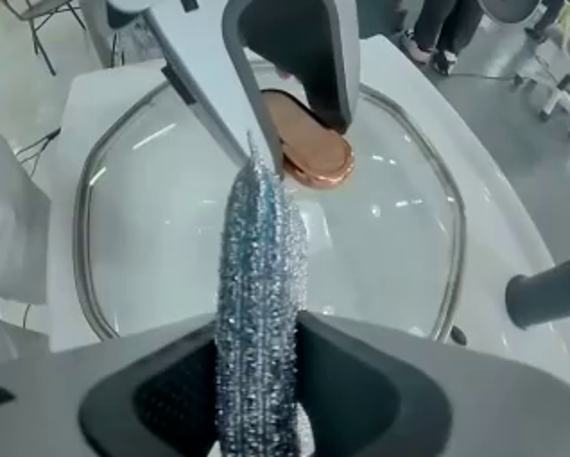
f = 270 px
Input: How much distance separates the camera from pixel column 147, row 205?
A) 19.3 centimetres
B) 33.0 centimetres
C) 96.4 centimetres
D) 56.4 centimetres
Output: A
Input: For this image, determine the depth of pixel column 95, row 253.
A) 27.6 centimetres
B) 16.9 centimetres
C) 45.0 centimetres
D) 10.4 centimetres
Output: B
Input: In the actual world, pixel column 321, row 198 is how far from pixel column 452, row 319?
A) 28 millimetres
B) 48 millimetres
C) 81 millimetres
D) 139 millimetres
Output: D
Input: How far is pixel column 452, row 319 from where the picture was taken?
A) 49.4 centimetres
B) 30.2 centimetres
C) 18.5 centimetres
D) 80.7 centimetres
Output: C
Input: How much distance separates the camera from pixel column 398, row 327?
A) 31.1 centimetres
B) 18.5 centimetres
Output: B
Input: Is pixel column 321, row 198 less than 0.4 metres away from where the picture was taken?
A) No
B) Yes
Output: B
